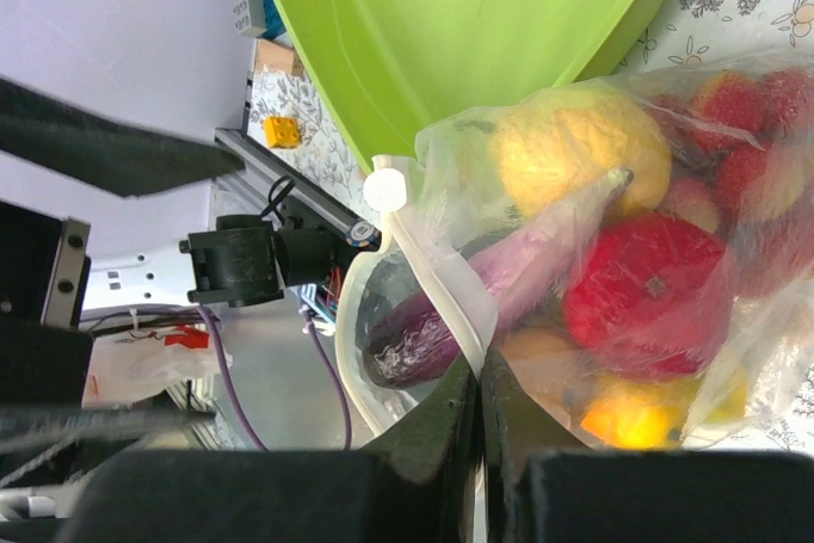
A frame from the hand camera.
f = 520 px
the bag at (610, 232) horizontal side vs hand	right
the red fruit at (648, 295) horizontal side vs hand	right
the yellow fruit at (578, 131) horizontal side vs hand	right
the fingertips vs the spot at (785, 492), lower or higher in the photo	higher
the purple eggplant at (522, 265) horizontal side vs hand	right
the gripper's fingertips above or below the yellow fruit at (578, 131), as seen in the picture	below
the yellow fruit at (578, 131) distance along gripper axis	9.9 centimetres
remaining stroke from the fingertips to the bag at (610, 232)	6.2 centimetres
